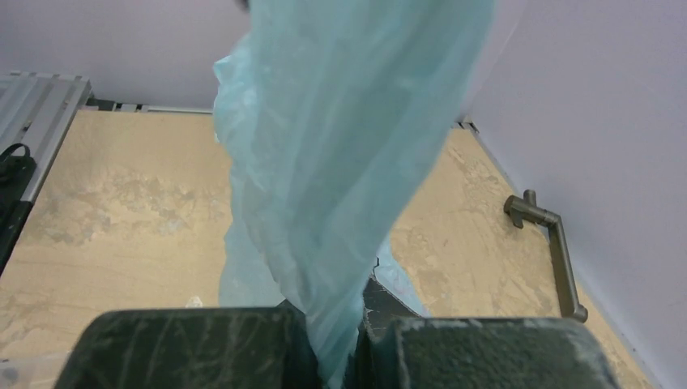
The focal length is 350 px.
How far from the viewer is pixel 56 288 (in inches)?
13.69

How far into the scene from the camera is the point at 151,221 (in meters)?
0.424

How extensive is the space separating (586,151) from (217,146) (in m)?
0.570

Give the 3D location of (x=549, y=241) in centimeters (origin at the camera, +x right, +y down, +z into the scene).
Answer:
(31.9, 6.7, 55.9)

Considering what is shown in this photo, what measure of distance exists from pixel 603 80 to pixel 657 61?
0.068 m

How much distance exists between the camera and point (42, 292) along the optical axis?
13.46 inches

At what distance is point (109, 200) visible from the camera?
0.430m

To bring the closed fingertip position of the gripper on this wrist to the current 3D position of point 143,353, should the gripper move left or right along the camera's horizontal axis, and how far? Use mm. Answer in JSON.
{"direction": "left", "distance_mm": 16}

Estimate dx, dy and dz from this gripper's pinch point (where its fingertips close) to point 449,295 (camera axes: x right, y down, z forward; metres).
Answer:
(0.129, 0.097, 0.300)

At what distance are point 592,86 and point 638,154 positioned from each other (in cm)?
12.7

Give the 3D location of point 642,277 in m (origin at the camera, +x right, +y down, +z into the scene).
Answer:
(0.392, 0.105, 0.467)

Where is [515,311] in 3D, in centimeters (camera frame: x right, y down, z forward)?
(21.5, 14.6, 45.4)

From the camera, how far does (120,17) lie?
510mm

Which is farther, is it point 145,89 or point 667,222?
point 145,89

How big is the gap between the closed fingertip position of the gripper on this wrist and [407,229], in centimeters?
37.2

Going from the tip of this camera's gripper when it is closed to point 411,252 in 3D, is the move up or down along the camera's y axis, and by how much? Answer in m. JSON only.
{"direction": "down", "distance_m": 0.047}

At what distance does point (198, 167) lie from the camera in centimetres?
50.1

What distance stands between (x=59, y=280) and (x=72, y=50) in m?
0.377

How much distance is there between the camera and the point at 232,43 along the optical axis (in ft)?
1.873

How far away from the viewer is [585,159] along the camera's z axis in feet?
1.772

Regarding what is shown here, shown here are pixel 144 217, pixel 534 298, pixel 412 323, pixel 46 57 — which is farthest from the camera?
pixel 46 57

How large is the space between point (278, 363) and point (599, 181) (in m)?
0.621

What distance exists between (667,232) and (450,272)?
0.275 m

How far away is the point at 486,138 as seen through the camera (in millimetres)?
747

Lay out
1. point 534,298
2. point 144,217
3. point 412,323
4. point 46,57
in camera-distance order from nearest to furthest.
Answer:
point 412,323
point 144,217
point 534,298
point 46,57

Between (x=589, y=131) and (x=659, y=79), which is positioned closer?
(x=659, y=79)

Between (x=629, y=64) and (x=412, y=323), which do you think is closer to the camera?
(x=412, y=323)
